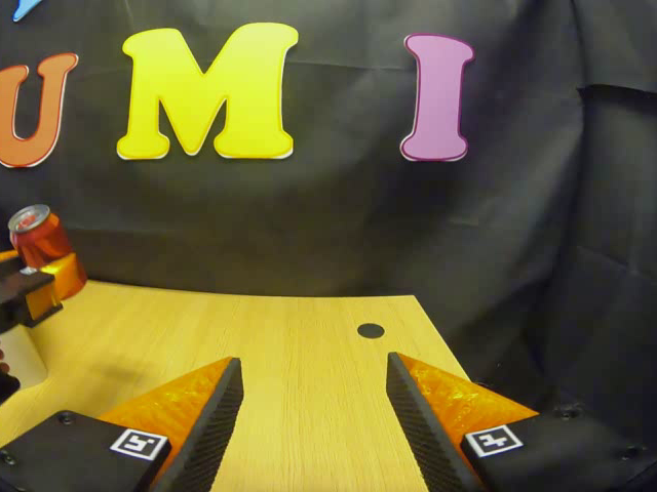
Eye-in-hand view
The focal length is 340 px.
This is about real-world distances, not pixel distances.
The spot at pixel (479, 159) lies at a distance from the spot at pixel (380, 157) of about 0.235 m.
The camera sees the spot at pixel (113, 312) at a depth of 0.600 m.
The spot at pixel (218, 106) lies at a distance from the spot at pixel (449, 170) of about 0.499 m.
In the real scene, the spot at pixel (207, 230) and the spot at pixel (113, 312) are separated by 0.313 m, point to point.
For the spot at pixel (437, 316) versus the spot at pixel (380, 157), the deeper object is the spot at pixel (437, 316).
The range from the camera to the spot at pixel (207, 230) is 0.655 m.
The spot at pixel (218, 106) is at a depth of 0.545 m.
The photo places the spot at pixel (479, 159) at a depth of 0.643 m.
